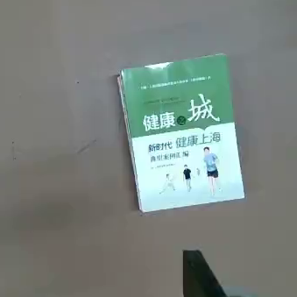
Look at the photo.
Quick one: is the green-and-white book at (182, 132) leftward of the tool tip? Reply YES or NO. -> NO
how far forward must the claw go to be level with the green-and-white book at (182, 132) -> 16.0 inches
